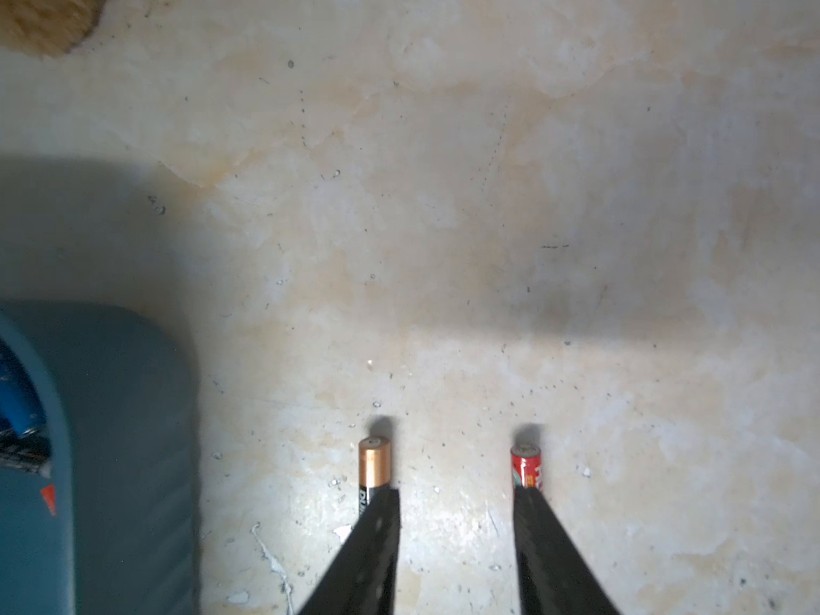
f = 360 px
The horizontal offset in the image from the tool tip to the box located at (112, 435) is 4.5 in to the left.
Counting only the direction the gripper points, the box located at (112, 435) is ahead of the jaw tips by 1.0 in.
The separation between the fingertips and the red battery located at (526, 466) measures 2.8 in.
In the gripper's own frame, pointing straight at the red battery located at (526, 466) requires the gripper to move down.
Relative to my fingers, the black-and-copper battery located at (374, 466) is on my left.
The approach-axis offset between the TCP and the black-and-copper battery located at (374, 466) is 1.9 in.
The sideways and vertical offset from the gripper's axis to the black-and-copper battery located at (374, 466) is 1.3 in to the left and 1.6 in down.
